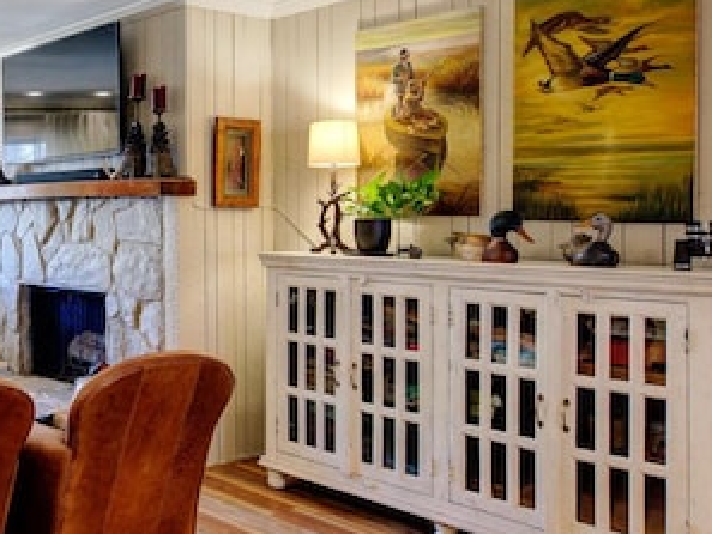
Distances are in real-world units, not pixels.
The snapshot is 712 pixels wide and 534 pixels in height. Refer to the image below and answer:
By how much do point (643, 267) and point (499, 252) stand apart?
1.75 ft

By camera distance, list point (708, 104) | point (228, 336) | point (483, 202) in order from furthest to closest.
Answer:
point (228, 336) > point (483, 202) > point (708, 104)

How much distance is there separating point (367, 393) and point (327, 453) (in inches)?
15.0

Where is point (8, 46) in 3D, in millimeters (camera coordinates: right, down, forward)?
(-2200, -1392, 6082)

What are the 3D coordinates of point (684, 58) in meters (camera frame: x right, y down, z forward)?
(1.13, -0.72, 3.55)

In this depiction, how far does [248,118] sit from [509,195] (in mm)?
1641

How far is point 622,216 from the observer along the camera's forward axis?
145 inches

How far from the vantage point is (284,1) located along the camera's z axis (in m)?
5.07

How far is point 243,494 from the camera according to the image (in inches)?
177

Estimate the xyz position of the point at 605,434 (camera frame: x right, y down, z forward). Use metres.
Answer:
(0.83, 0.57, 3.31)

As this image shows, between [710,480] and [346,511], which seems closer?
[710,480]

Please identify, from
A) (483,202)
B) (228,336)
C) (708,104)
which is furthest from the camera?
(228,336)

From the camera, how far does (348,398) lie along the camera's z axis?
420 cm

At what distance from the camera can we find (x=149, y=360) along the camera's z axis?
3.00 m

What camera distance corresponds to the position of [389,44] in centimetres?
458

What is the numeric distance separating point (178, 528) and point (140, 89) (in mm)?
2513

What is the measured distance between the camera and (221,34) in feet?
16.4

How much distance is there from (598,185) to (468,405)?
96 centimetres

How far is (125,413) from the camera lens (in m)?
2.99

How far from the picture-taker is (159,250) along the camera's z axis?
4889mm

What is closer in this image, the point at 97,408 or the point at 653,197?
the point at 97,408

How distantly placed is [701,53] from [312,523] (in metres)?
2.36

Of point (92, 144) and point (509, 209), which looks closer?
point (509, 209)
